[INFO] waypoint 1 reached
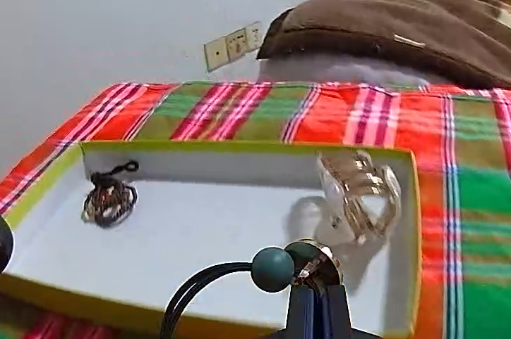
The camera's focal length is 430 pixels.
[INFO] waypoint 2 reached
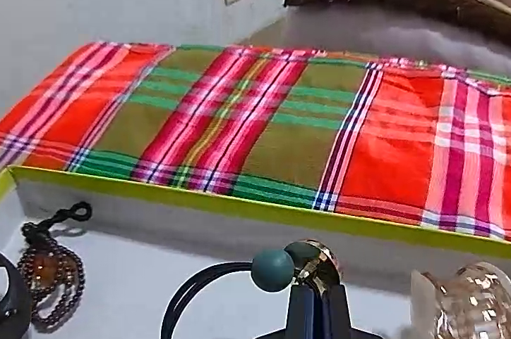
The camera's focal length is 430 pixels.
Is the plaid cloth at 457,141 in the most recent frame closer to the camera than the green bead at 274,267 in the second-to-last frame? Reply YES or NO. NO
